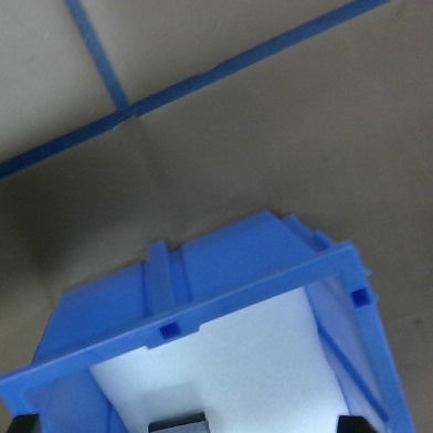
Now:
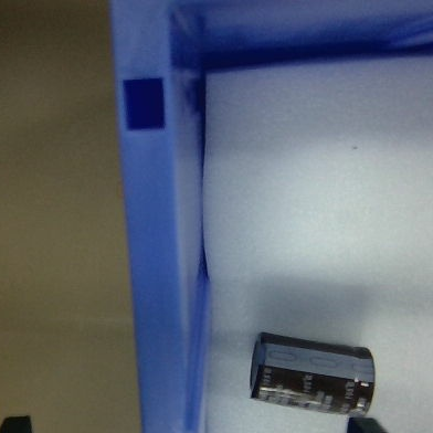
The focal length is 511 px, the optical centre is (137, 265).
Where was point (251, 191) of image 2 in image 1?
[113, 357]
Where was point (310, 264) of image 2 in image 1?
[159, 380]
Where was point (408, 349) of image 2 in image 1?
[228, 401]
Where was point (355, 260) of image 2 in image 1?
[180, 370]
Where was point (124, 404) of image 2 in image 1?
out of view
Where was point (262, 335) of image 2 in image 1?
[149, 426]
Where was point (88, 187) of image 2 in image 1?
hidden
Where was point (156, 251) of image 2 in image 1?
out of view
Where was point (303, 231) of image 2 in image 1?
[148, 366]
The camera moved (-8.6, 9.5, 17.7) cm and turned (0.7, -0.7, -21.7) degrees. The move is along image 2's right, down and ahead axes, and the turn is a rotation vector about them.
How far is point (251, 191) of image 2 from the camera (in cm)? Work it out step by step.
In image 1: (113, 357)
Lens distortion: small
Corrected for the turn = (113, 357) rotated by (-0.7, 0.7, 21.7) degrees = (86, 349)
Parallax in x = 86 - 251 = -165 px
Pixels from centre = 86 - 137 = -51 px
Depth = (focal length * move right - pixels from centre * move ahead) / parallax = (511 * (-8.6) - (-51) * 17.7) / (-165) = (-4394.6 - (-902.7)) / (-165) = -3491.9 / (-165) = 21.2 cm
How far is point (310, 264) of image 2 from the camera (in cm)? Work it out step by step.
In image 1: (159, 380)
Lens distortion: small
Corrected for the turn = (159, 380) rotated by (-0.7, 0.7, 21.7) degrees = (120, 388)
Parallax in x = 120 - 310 = -190 px
Pixels from centre = 120 - 137 = -17 px
Depth = (focal length * move right - pixels from centre * move ahead) / parallax = (511 * (-8.6) - (-17) * 17.7) / (-190) = (-4394.6 - (-300.9)) / (-190) = -4093.7 / (-190) = 21.5 cm
